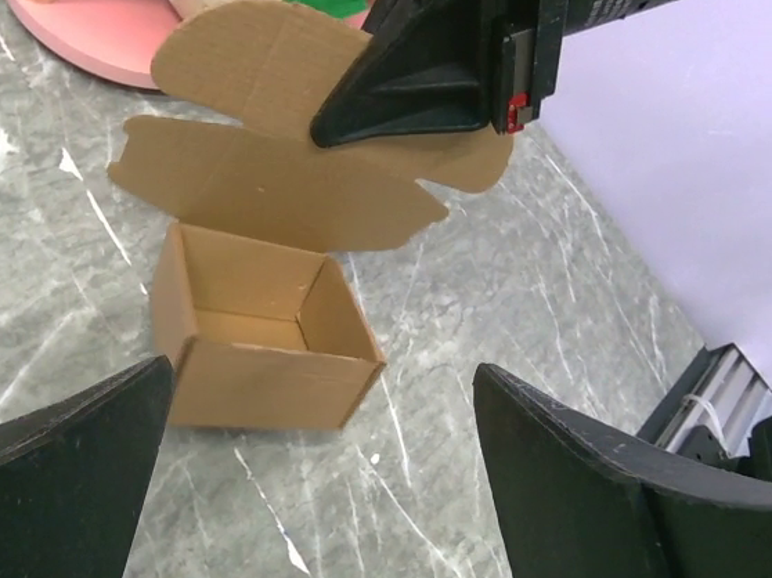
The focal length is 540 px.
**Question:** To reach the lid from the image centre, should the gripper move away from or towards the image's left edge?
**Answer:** Towards.

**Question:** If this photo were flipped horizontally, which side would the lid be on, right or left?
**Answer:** Right.

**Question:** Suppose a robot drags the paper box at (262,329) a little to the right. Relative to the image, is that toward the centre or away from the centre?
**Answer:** Toward the centre.

